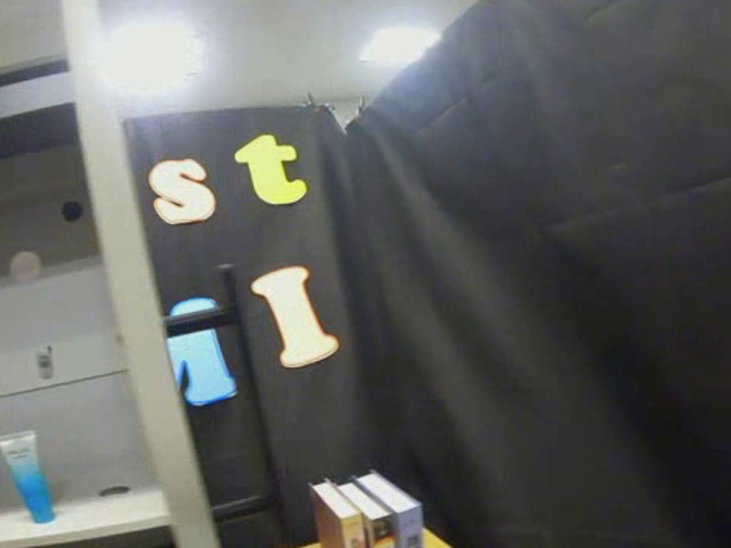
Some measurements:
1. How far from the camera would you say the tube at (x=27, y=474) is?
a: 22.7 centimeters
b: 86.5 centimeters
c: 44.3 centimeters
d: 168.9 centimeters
c: 44.3 centimeters
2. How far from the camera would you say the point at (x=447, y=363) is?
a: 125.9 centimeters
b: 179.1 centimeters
a: 125.9 centimeters
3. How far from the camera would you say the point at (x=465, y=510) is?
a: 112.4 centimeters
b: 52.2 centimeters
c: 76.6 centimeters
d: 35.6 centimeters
a: 112.4 centimeters
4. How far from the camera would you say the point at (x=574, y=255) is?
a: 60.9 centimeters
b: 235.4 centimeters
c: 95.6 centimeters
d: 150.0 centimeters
c: 95.6 centimeters
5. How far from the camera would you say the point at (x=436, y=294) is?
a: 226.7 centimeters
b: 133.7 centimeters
b: 133.7 centimeters
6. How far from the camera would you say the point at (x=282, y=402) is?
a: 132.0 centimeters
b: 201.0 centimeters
a: 132.0 centimeters
